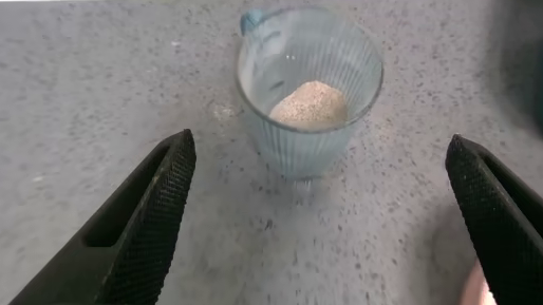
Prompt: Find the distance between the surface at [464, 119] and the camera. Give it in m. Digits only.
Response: 0.295

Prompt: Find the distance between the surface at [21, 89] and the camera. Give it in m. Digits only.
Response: 0.316

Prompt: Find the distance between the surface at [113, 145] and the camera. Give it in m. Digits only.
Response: 0.295

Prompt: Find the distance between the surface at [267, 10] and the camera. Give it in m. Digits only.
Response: 0.344

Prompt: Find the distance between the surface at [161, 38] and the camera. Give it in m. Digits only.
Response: 0.334

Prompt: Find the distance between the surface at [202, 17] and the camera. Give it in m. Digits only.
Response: 0.343

